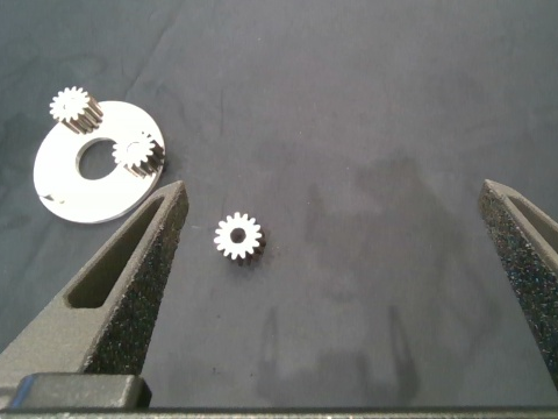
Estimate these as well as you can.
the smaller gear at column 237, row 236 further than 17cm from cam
Yes

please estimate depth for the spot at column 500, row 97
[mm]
Roughly 376mm

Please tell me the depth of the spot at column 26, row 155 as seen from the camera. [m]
Roughly 0.426m

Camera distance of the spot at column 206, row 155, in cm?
Roughly 39.6cm

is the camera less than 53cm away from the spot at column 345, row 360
Yes

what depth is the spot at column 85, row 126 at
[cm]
Roughly 40.7cm

